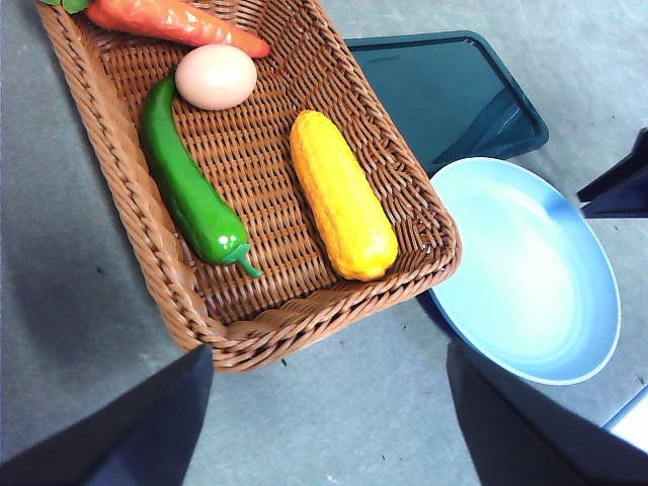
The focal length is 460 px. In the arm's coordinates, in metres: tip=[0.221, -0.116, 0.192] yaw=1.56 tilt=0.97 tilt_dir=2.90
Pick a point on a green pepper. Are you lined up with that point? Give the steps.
Green pepper: pixel (187, 193)
Going straight down, the gripper lands at: (237, 455)
Gap right in the picture ≈ -0.052 m
Gap up in the picture ≈ 0.134 m
Picture right, in the arm's axes = (cos(yaw), sin(yaw)) = (cos(1.56), sin(1.56)) = (0.011, 1.000)
Picture up, in the arm's axes = (-sin(yaw), cos(yaw)) = (-1.000, 0.011)
Move = gap right × picture right + gap up × picture up = -0.052 × (0.011, 1.000) + 0.134 × (-1.000, 0.011) = (-0.135, -0.051) m
Target = tip + move = (0.221, -0.116) + (-0.135, -0.051) = (0.086, -0.167) m
Distance to move = √((-0.135)² + (-0.051)²) = 0.144 m
Lined up (within 0.02 m)? 0.144 ≥ 0.02, so no
